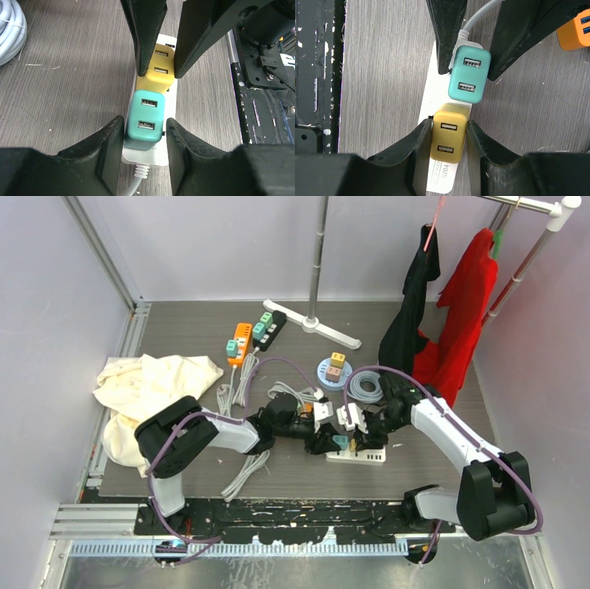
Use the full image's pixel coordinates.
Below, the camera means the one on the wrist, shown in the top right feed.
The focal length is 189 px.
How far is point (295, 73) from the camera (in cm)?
21.0
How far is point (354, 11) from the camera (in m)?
0.200
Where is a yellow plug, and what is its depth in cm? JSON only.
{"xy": [447, 137], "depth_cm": 14.1}
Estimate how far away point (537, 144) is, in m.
0.221
